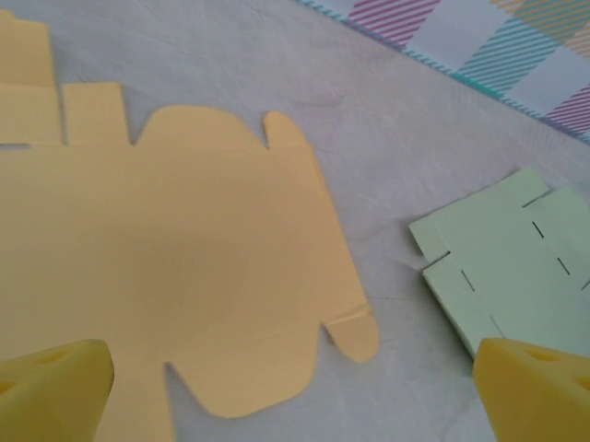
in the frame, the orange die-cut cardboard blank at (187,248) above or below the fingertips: above
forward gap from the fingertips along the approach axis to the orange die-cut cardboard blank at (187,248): 13 cm
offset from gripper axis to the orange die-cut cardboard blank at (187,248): left by 7 cm, then down by 4 cm
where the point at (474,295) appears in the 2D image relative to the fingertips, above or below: above
